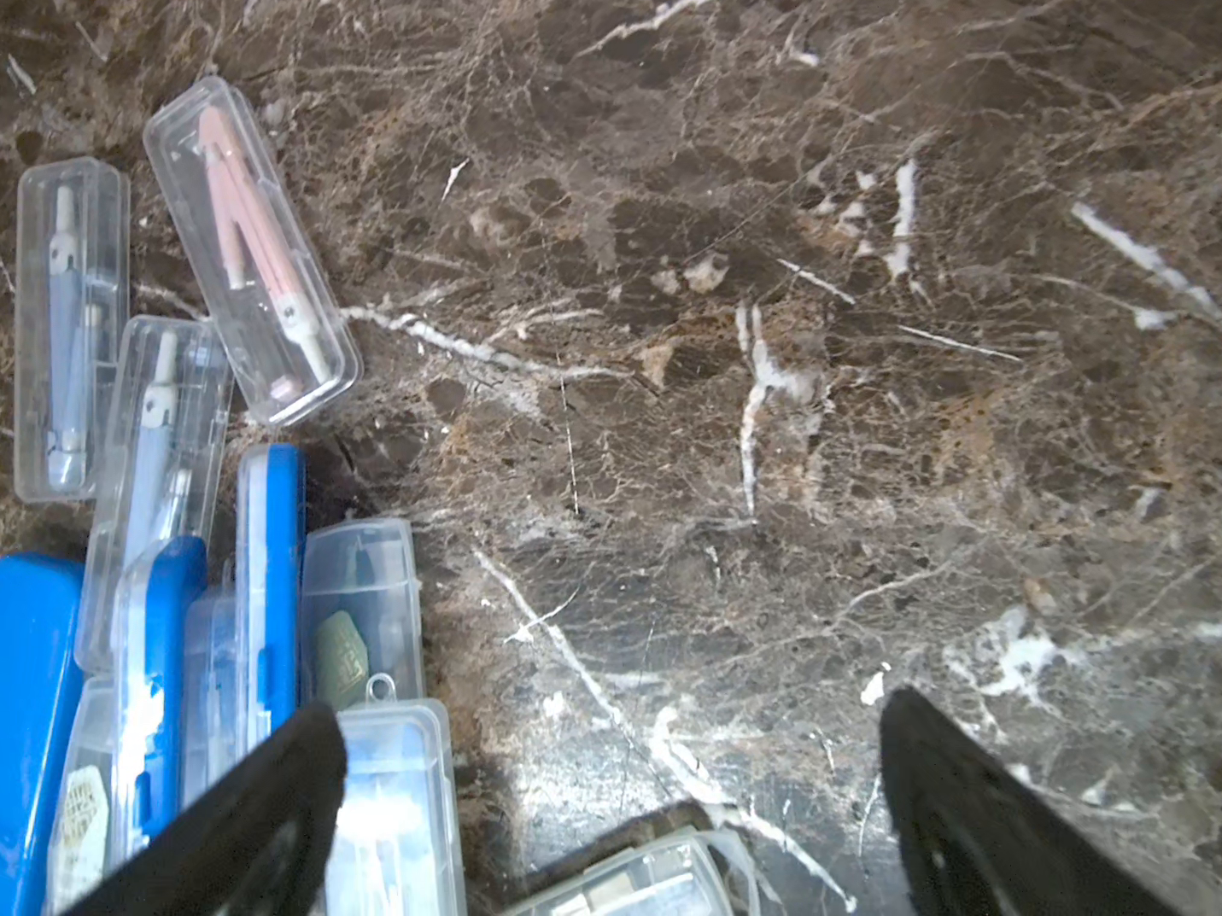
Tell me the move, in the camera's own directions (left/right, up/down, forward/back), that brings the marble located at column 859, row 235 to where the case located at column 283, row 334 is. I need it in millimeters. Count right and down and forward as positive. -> (-220, +30, +26)
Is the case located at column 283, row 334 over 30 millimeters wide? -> Yes
